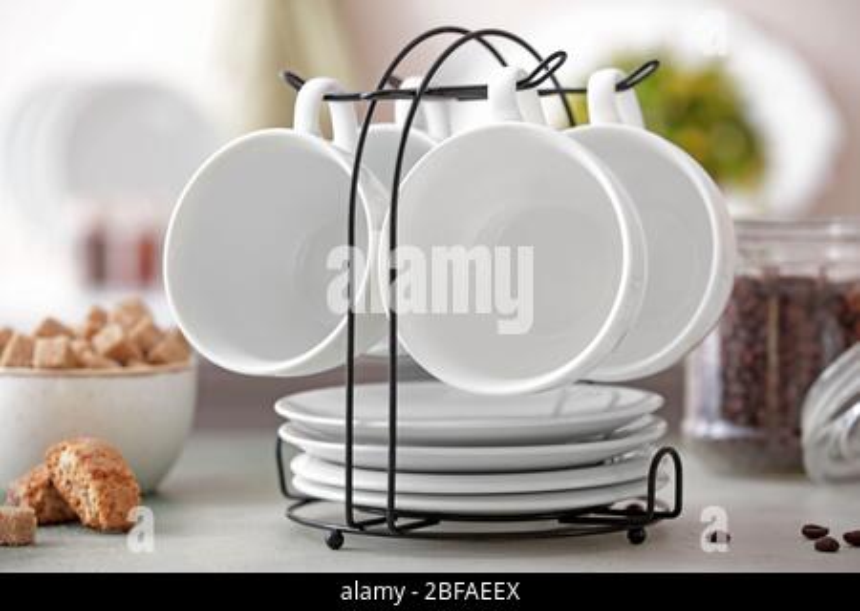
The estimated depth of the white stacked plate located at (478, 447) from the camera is 914 millimeters.
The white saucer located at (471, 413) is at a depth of 960 millimeters.
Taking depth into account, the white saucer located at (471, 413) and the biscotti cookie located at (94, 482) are 149 millimeters apart.
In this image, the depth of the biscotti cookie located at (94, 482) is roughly 960 millimeters.
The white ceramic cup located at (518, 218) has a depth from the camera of 909 millimeters.
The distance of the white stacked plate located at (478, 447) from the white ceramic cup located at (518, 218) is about 86 millimeters.
